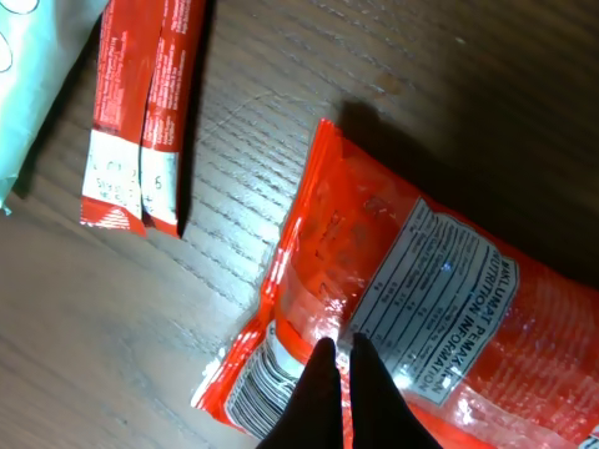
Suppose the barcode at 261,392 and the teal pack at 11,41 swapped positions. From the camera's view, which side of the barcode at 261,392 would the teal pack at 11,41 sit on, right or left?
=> Right
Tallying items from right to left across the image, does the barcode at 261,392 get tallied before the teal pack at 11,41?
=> Yes
